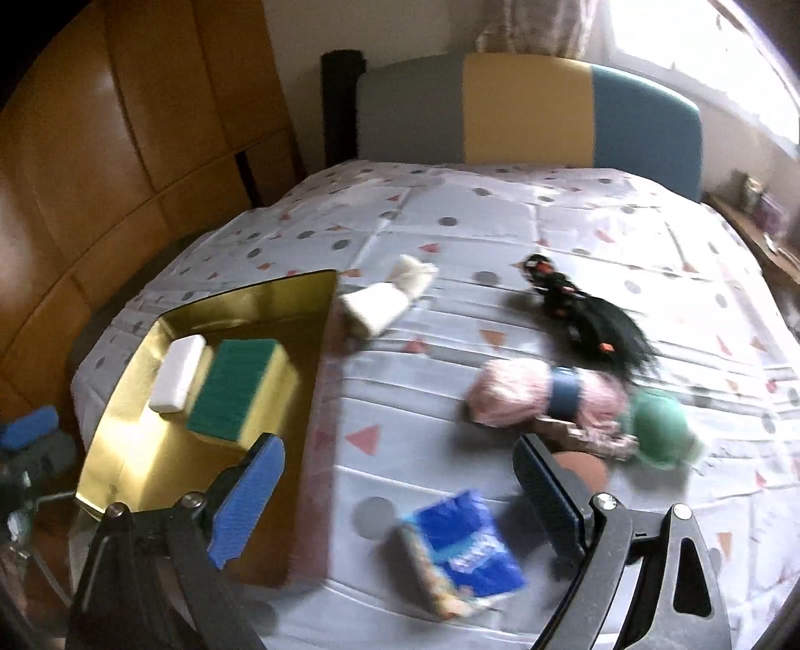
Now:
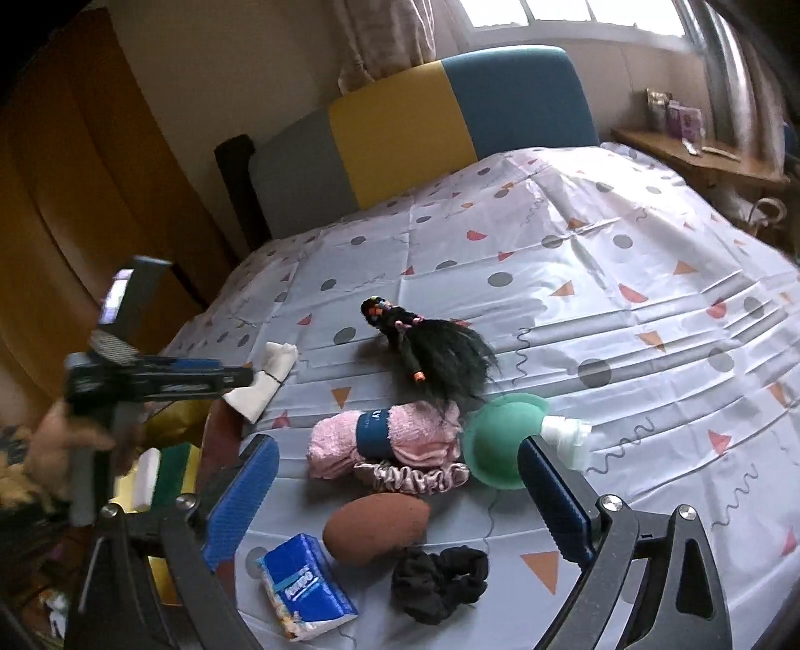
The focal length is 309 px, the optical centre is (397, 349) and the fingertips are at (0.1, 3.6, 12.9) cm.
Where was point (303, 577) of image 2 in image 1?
[480, 542]
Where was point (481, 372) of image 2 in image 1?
[641, 363]
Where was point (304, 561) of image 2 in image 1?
[480, 523]
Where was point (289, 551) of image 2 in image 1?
[457, 509]
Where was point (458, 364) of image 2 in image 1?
[636, 349]
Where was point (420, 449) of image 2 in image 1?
[601, 416]
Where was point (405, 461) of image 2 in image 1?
[584, 424]
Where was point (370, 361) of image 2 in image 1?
[522, 314]
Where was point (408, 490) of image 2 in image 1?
[598, 453]
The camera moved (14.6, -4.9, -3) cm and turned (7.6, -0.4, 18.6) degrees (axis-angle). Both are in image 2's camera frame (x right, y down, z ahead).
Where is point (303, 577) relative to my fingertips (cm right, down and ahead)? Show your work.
In image 1: (480, 542)
Lens distortion: too large to triangulate
Estimated depth ~ 15.8 cm
Right of the camera ~ -6.3 cm
Down from the camera ~ 15.3 cm
From the fingertips = (right, down, depth) - fingertips = (-6.3, 15.3, 15.8) - (0.1, 3.6, 12.9) = (-6.4, 11.7, 2.9) cm
Is that point where the fingertips would close? no
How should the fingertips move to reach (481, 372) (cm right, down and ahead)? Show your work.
In image 1: (641, 363)
Lens distortion: too large to triangulate
Estimated depth ~ 22.5 cm
Right of the camera ~ 6.3 cm
Down from the camera ~ 1.8 cm
From the fingertips = (right, down, depth) - fingertips = (6.3, 1.8, 22.5) - (0.1, 3.6, 12.9) = (6.2, -1.8, 9.6) cm
Is that point where the fingertips would close? no
